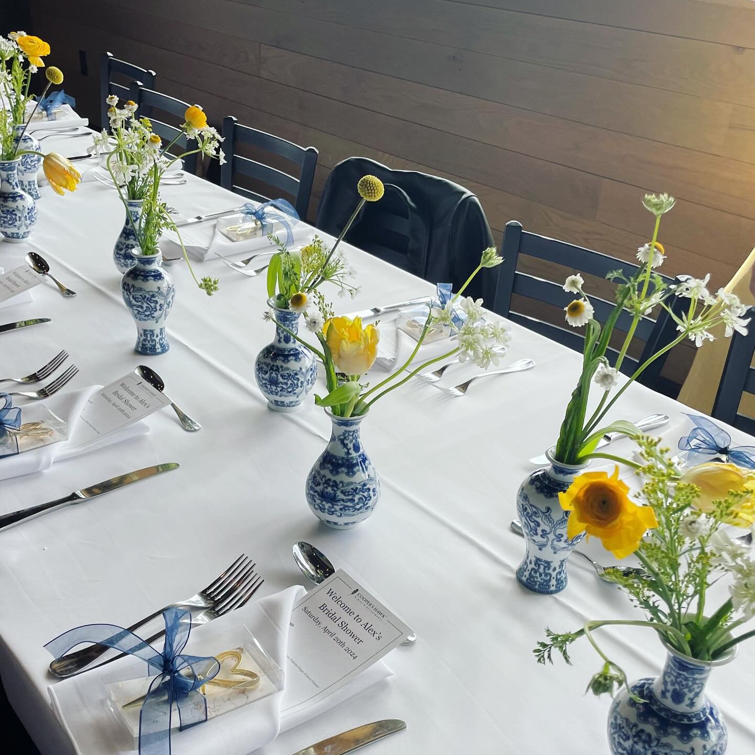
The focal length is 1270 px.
Question: How far would I have to move to get from the flower arrangement at <636, 305> to the silver fork at <196, 605> in a straight line? Measure in m.
Answer: Around 0.425 m.

Question: Work out how far the folded white napkin at <223, 246> is from the blue and white porcelain vase at <545, 526>. Measure in m.
Answer: About 0.824 m apart.

Question: Which is farther from the spot the photo was taken from, the flower arrangement at <636, 305> or the folded white napkin at <223, 246>?
Answer: The folded white napkin is further.

Question: What's the distance to the silver knife at <614, 435> from the camera position? Measure in m.
Answer: It's 1.301 m away.

Question: Give me the direct distance from the silver knife at <614, 435> to the white place card at <335, 638>. Measure in m.
Answer: My estimate is 0.438 m.

Question: how far is pixel <252, 587> from pixel <343, 467> in real life
Measure in m.
Answer: ~0.130 m

Question: What depth would a depth sensor at the camera report for pixel <418, 548>? Measure in m.
Answer: 1.117 m, roughly.

